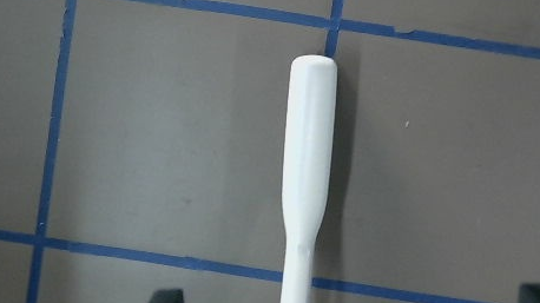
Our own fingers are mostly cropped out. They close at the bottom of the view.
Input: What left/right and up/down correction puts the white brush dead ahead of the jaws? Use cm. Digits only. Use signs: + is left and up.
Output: 1.2, 0.7
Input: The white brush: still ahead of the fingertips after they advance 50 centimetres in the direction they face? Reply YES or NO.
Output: NO
